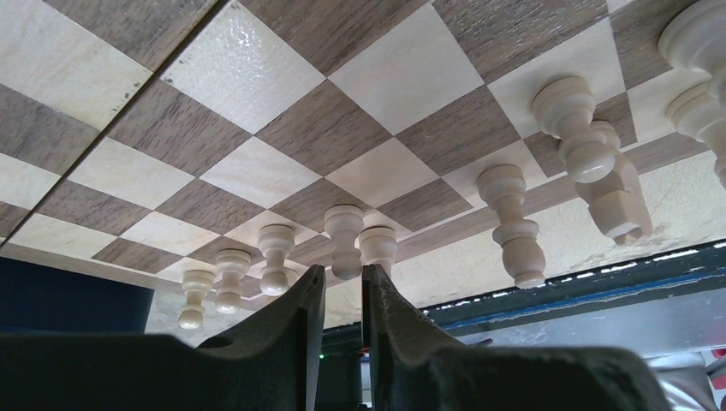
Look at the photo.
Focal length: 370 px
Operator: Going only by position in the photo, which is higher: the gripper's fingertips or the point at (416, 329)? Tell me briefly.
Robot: The gripper's fingertips are higher in the photo.
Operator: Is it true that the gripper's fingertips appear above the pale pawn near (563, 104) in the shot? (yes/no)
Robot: No.
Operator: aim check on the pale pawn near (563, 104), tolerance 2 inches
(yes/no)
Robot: No.
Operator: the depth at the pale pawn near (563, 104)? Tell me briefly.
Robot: Depth: 3.9 inches.
